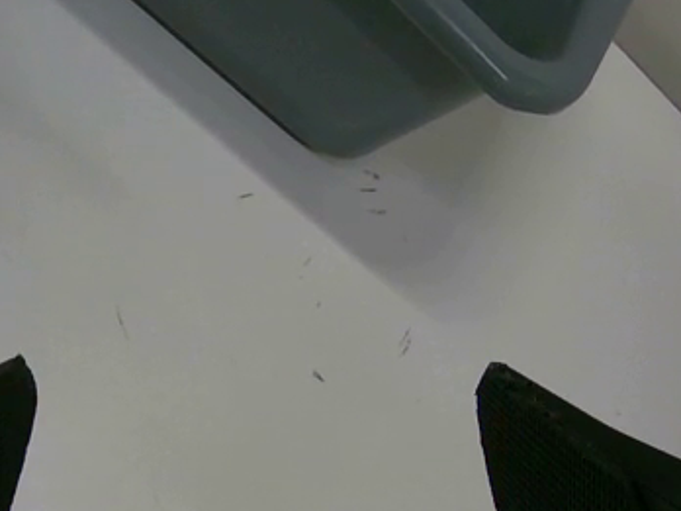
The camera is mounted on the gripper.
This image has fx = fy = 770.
Q1. State whether the grey bin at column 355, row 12 appears left or right of the gripper.
a) right b) left
A1. a) right

Q2. From where this photo was taken, how far away is the grey bin?
a) 68.7 centimetres b) 31.7 centimetres
A2. b) 31.7 centimetres

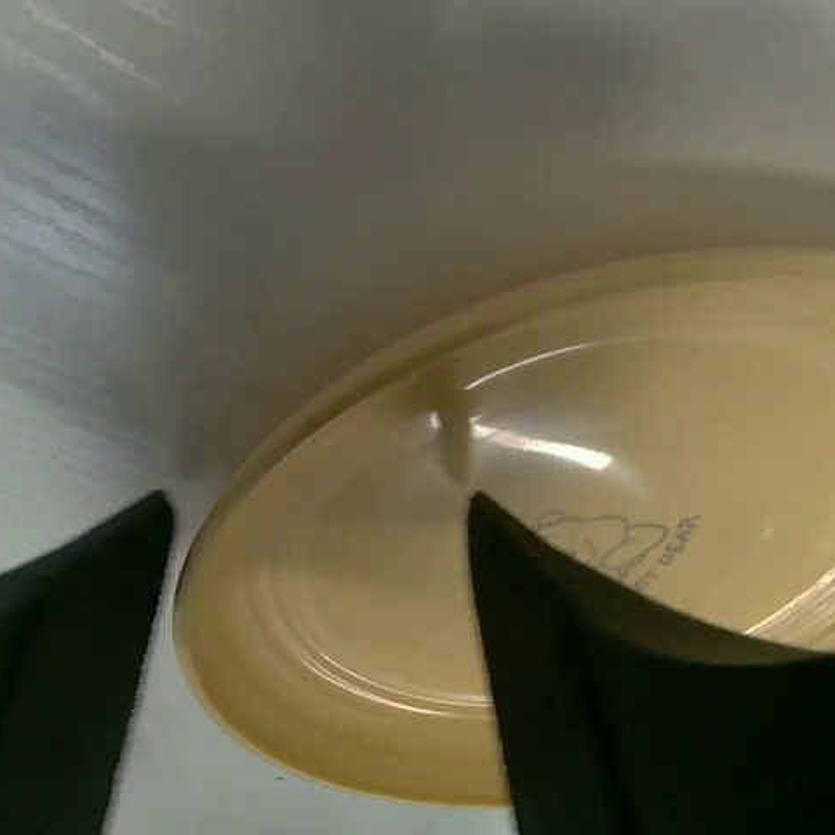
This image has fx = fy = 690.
Q3. State whether the yellow plate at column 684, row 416 appears left or right of the gripper.
a) left b) right
A3. b) right

Q4. From where this photo was taken, how far away is the yellow plate?
a) 31.8 centimetres b) 14.8 centimetres c) 6.8 centimetres
A4. b) 14.8 centimetres

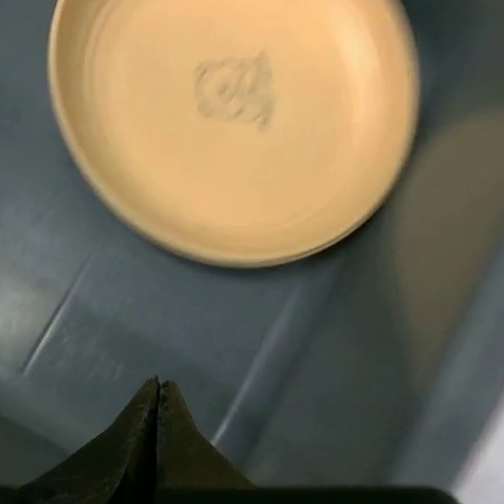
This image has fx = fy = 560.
Q5. State whether the yellow plate at column 240, row 120 appears left or right of the gripper.
a) left b) right
A5. b) right

Q6. From where this photo was taken, how far away is the yellow plate at column 240, row 120?
a) 31.9 centimetres b) 15.7 centimetres
A6. a) 31.9 centimetres

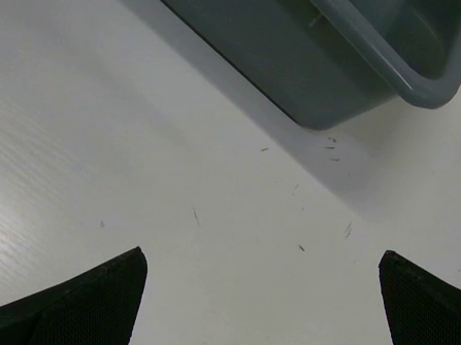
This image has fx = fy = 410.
Q7. State whether the grey bin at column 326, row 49 appears left or right of the gripper.
a) left b) right
A7. b) right

Q8. From where this photo was taken, how far away is the grey bin?
a) 61.7 centimetres b) 125.7 centimetres c) 30.3 centimetres
A8. c) 30.3 centimetres

